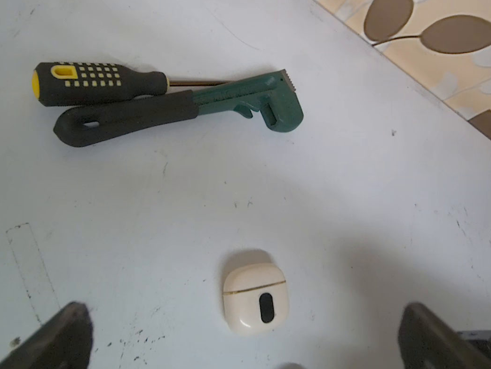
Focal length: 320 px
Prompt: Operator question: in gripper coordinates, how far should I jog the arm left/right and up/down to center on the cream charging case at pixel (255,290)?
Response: Right: 0.8 centimeters and down: 10.9 centimeters.

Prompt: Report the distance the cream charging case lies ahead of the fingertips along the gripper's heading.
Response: About 10.1 centimeters.

